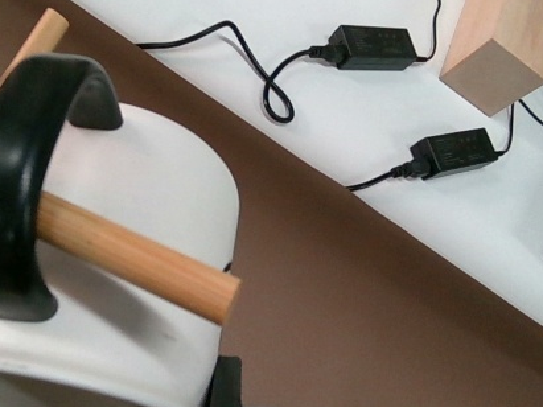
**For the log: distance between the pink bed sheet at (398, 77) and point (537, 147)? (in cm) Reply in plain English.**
I don't see a pink bed sheet.

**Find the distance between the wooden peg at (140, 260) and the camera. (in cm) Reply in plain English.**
The scene depth at the wooden peg at (140, 260) is 9.4 cm.

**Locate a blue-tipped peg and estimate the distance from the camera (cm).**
No blue-tipped peg in view, so I can't say.

